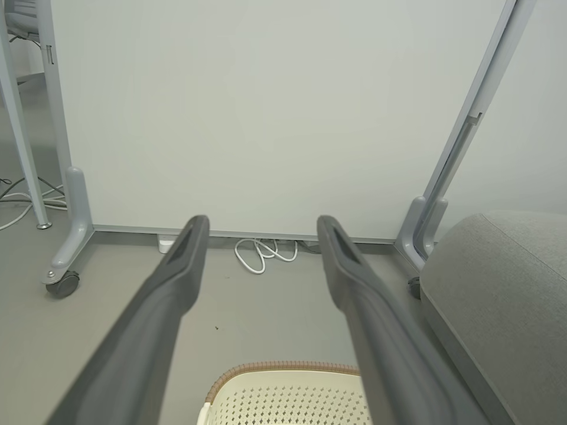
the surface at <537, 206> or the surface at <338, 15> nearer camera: The surface at <338, 15>
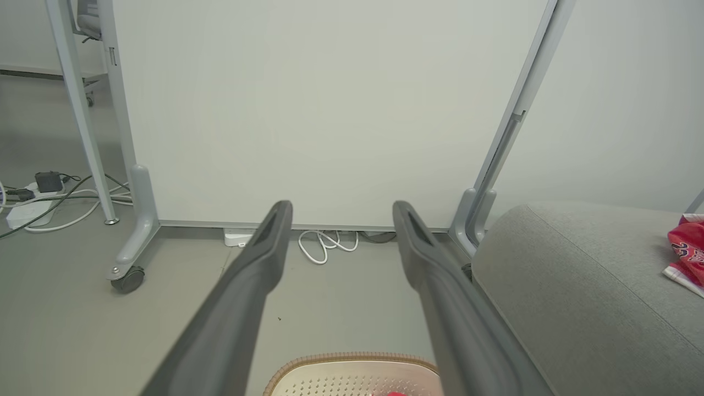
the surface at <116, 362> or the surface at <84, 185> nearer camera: The surface at <116, 362>
